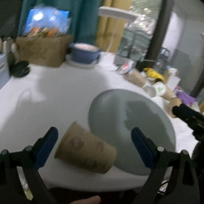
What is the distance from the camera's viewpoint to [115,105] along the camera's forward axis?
0.964 feet

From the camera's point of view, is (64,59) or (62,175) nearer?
(62,175)

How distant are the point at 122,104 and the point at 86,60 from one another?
267 millimetres

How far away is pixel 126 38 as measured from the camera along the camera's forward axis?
0.570 meters

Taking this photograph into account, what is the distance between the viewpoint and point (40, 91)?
0.809 ft

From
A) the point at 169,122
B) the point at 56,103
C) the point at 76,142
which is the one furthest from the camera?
the point at 169,122

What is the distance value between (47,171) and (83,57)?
433mm

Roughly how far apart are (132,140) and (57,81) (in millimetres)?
296

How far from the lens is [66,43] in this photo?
367 mm

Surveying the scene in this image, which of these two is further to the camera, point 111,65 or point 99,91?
point 111,65

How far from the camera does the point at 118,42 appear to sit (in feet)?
1.515

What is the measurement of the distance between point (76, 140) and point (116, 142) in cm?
11.8

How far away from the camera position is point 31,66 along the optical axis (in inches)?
13.08

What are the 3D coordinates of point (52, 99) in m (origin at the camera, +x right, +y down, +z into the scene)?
(-0.131, -0.007, 0.240)

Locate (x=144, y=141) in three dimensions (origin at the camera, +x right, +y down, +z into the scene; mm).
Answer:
(42, 39, 84)

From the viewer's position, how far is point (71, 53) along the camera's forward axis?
40.7 centimetres

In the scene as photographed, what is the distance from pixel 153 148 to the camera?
72mm
